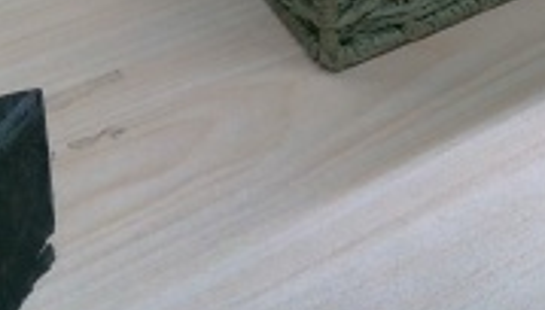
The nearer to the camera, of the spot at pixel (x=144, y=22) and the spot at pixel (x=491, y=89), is the spot at pixel (x=491, y=89).
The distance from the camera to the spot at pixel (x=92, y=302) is 7.1in.
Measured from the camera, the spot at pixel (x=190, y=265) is 7.3in away.
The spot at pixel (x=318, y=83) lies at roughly 8.7in from the camera.
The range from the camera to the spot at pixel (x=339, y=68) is 8.7in.
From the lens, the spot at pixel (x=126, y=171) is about 8.2in away.
